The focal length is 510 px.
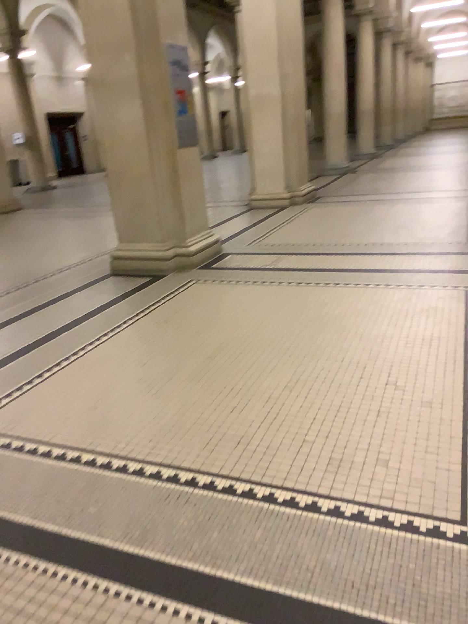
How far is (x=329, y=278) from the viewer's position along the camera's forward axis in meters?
4.48

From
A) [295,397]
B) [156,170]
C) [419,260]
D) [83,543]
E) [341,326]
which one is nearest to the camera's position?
[83,543]

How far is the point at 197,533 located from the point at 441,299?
2.64 meters

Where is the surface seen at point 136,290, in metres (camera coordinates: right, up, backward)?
(-0.87, 0.14, -4.64)

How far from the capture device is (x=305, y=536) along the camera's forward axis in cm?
169

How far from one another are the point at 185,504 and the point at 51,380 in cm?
149

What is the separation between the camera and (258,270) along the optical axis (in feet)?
16.0

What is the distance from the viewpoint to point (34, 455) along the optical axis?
2.30 meters

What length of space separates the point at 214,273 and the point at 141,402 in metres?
2.40

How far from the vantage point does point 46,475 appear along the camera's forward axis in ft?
7.02

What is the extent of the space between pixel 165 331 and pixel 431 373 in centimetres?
177

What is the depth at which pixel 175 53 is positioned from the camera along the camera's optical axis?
191 inches

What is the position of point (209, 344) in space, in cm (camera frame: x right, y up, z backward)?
(-15, -25, -332)

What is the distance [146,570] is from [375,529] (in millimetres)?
747

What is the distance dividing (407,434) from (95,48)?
4238mm

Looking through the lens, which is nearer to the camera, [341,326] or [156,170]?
[341,326]

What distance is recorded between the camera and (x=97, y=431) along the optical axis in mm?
2426

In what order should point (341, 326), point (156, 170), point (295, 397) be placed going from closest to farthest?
point (295, 397) < point (341, 326) < point (156, 170)

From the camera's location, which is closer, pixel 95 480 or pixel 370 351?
pixel 95 480

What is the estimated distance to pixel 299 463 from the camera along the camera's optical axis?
2.05 m

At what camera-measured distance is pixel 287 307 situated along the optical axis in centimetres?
383

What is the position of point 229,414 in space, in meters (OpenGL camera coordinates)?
(-0.02, -0.52, -2.47)

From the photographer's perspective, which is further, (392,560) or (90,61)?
(90,61)
